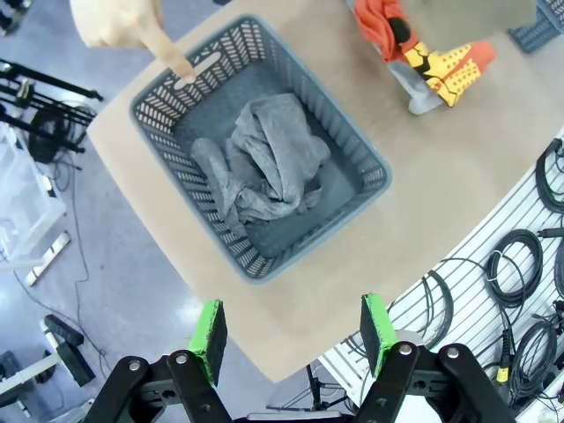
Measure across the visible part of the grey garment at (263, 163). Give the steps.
True size ~ 18.2 cm
Opposite edges: (210, 188), (318, 138)
Size in pixels = sqrt((318 - 210)**2 + (188 - 138)**2) = 119 px
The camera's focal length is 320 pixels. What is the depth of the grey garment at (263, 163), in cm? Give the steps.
Distance = focal length * true size / size in pixels = 320 * 18.2 / 119 = 48.9 cm
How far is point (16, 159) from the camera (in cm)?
142.0
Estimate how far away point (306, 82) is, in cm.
40.3
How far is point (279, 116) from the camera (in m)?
0.432
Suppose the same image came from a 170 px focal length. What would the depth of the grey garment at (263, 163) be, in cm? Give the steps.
Distance = focal length * true size / size in pixels = 170 * 18.2 / 119 = 26.0 cm
